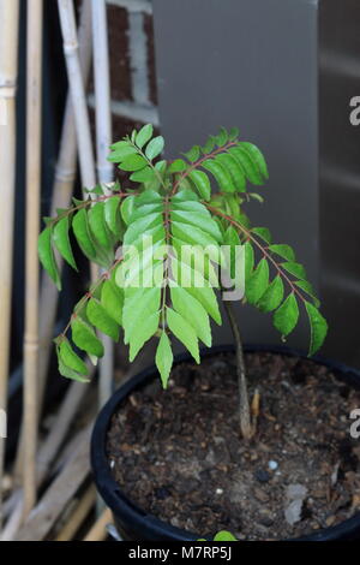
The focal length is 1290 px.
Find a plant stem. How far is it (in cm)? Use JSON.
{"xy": [240, 375], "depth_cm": 98.1}
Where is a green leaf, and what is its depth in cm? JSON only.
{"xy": [48, 255], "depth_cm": 87.0}
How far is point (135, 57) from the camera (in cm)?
114.2
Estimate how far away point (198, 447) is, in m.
1.008
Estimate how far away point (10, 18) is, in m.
0.947
